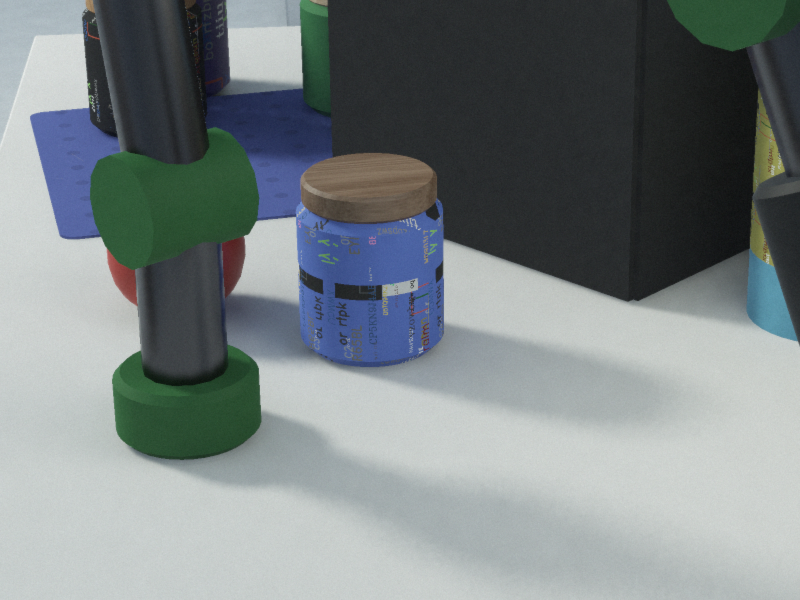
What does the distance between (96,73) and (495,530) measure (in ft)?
2.031

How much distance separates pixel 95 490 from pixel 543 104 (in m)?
0.362

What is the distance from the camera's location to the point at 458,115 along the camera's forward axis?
123.9 cm

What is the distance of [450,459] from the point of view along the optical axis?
101.8cm

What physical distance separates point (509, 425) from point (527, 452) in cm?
3.1

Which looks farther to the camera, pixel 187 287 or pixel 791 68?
pixel 187 287

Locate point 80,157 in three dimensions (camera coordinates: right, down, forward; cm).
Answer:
(-22.1, -9.9, 143.0)

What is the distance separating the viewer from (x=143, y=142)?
38.37 inches

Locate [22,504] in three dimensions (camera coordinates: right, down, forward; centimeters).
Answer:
(-18.0, 9.7, 98.4)

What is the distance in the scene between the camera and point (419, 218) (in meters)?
1.092

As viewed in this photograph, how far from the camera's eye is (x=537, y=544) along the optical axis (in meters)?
0.941

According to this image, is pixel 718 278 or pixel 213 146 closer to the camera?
pixel 213 146

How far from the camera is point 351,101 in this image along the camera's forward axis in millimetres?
1303

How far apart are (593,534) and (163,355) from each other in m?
0.230

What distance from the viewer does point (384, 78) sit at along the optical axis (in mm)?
1275

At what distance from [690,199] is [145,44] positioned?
37.6cm

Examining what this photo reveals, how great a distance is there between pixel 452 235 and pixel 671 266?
0.146 metres

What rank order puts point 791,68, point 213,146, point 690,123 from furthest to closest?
point 690,123
point 213,146
point 791,68

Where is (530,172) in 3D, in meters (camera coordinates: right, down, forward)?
(0.076, -0.075, 1.210)

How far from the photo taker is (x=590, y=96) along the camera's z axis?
116.0cm

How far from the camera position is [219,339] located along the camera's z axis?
1021 millimetres

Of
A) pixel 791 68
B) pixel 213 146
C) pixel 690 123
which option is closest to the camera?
pixel 791 68

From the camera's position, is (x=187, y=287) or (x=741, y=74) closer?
(x=187, y=287)
